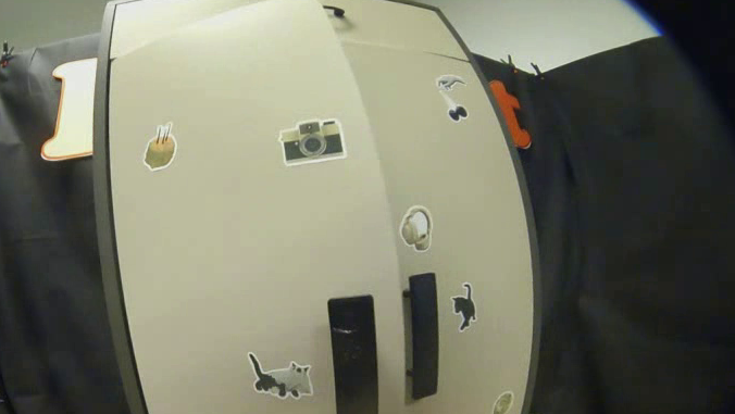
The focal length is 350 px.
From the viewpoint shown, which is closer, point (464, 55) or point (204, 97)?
point (204, 97)

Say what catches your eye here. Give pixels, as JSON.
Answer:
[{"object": "dark handle", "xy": [352, 360]}]

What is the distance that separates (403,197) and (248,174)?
162mm

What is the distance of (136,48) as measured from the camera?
0.31 metres

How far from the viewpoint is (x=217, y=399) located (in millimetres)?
245

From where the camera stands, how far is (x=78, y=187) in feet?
1.75

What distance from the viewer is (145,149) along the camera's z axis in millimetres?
280

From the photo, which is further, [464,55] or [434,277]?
[464,55]

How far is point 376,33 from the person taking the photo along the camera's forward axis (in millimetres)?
433

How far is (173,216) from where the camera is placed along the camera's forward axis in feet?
0.89

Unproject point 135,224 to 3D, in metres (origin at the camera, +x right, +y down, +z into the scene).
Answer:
(-0.207, 0.011, 0.264)

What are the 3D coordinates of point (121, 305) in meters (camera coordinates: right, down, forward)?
(-0.224, 0.099, 0.248)

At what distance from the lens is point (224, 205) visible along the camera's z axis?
0.28 meters

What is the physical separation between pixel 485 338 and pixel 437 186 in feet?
0.67

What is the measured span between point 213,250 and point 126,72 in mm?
260

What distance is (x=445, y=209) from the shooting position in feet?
1.25

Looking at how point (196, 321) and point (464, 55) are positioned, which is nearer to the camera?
point (196, 321)

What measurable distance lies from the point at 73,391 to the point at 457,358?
734 mm
